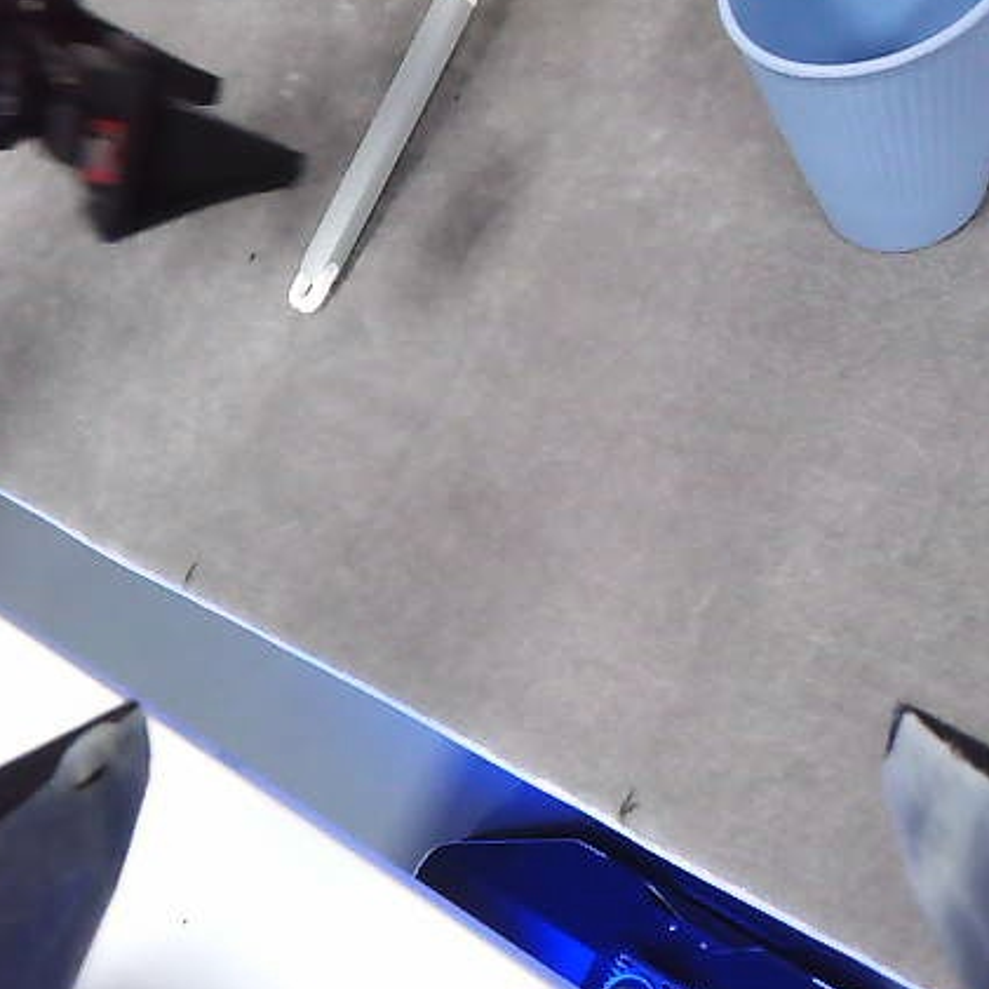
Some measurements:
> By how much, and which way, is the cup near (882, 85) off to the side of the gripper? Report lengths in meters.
It comes to 0.095 meters to the right.
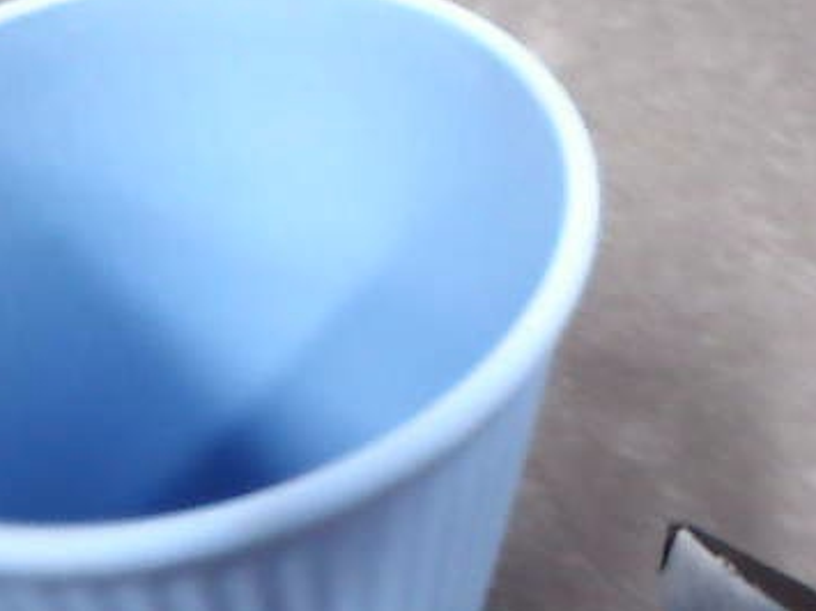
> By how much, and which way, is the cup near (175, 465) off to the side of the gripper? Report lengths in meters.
It comes to 0.021 meters to the left.
